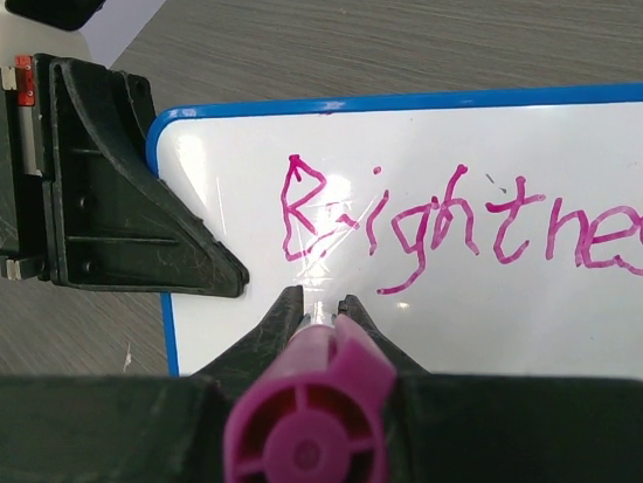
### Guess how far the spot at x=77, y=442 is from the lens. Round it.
About 3 cm from the camera.

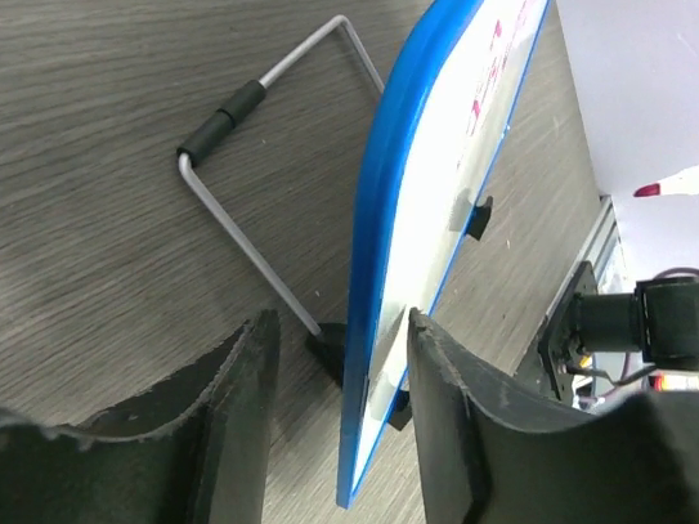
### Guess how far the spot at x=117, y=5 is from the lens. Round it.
About 19 cm from the camera.

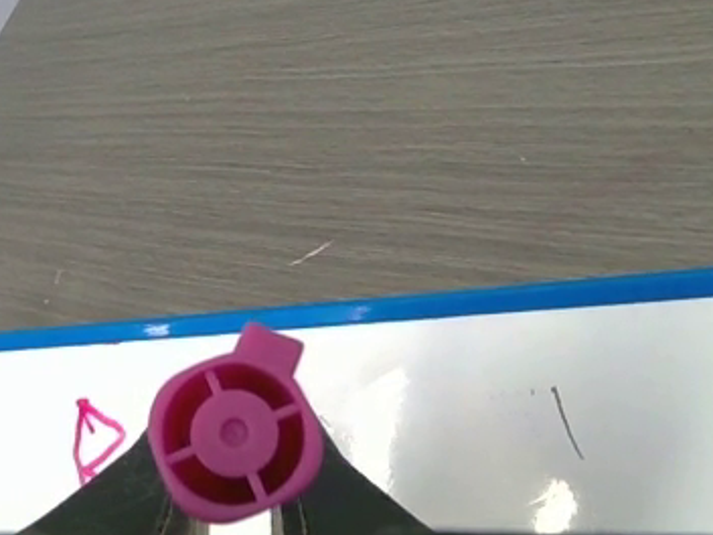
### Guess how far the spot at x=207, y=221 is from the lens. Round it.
About 45 cm from the camera.

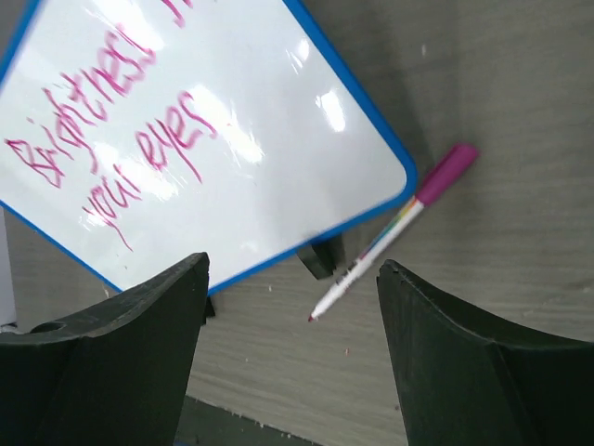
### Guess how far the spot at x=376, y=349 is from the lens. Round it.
About 26 cm from the camera.

